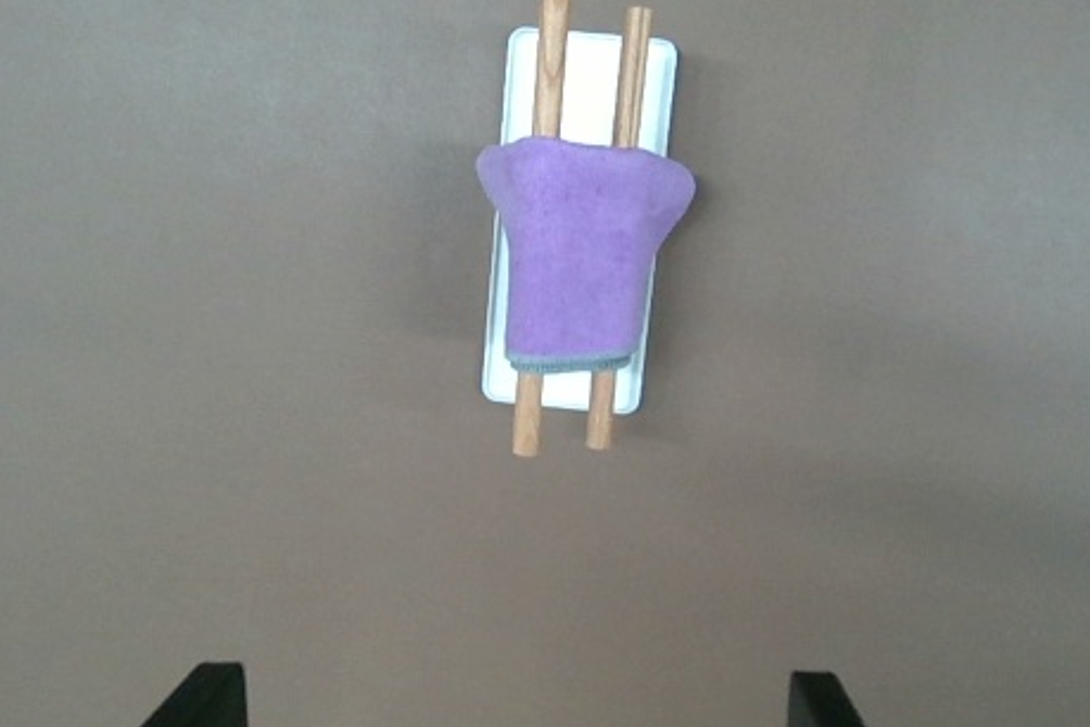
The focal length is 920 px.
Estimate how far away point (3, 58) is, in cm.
59.2
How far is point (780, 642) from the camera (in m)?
0.653
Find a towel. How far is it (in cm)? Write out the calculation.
Location: (587, 212)
Opposite edges: (586, 146), (586, 369)
Span in pixels = 369 − 146 = 223 px
Real span ≈ 11.9 cm
Depth = focal length × real span ÷ span in pixels = 920 × 11.9 ÷ 223 = 49.1 cm
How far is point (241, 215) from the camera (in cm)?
60.9
